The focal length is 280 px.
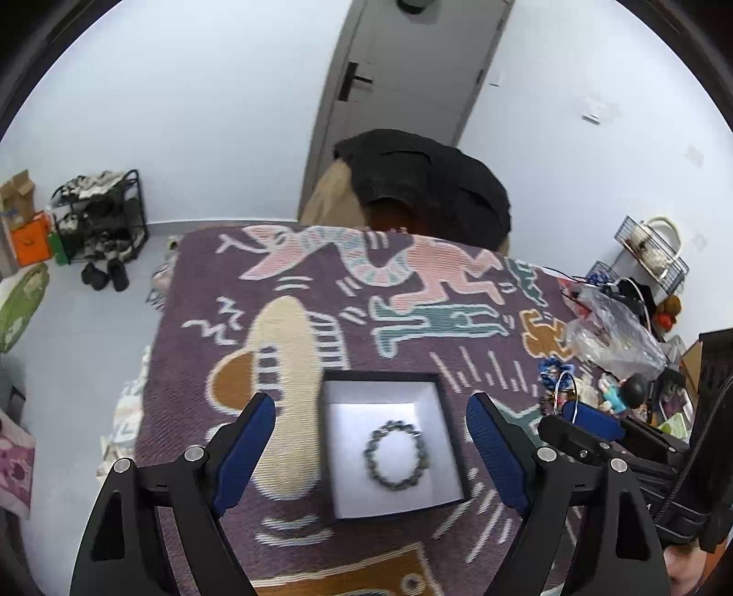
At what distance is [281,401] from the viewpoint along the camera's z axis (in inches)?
9.45

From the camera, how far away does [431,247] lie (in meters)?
0.448

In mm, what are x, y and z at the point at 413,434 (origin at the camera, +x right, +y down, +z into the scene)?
(42, 109, 248)

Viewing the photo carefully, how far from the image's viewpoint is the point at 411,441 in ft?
0.793

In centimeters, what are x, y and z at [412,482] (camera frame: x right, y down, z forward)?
(3.8, 14.2, 21.4)

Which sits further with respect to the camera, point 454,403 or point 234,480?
point 454,403

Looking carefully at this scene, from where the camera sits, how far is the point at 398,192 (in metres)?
0.543

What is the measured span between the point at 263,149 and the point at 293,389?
1469 mm

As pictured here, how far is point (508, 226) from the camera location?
25.72 inches

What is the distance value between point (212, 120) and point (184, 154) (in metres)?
0.243

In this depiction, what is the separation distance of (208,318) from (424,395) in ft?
0.776

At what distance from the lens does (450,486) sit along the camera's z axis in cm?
18.8

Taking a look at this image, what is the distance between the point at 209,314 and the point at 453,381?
28.5 centimetres

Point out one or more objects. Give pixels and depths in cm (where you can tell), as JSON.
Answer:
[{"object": "open black box", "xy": [437, 428], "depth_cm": 22.2}, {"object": "clear plastic bag", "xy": [609, 330]}, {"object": "small figurine", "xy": [611, 396]}, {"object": "grey beaded bracelet", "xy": [397, 454]}]

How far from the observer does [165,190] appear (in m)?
1.180

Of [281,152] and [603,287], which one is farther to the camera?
[281,152]

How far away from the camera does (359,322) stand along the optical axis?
0.334 meters

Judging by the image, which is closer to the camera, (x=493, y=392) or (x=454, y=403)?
(x=454, y=403)
